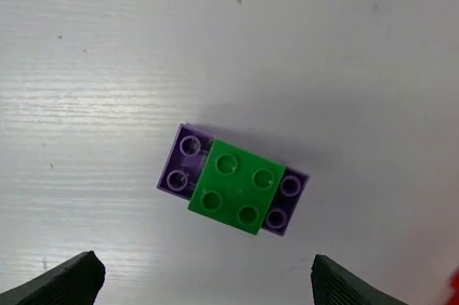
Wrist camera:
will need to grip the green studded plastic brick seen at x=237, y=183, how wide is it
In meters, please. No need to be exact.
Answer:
About 0.03 m.
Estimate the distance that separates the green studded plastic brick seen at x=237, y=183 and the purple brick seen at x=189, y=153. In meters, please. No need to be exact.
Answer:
About 0.03 m.
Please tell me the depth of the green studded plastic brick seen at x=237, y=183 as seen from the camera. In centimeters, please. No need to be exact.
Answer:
About 18 cm.
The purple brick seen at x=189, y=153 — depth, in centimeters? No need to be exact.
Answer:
About 19 cm.
